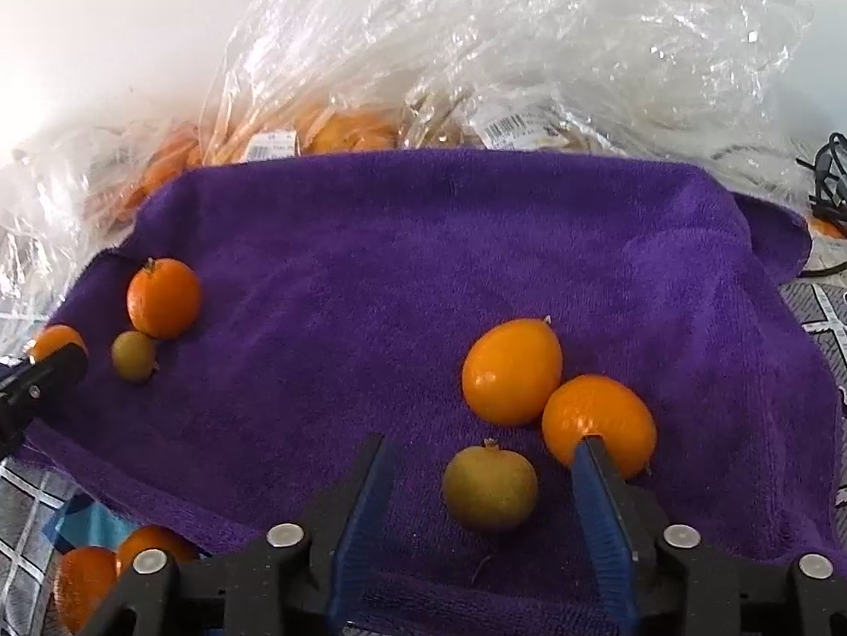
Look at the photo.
Q: Planning a pinch grasp on the russet-green round fruit: how wide is it?
A: around 0.027 meters
Q: Give me the depth of the russet-green round fruit.
A: around 0.123 meters
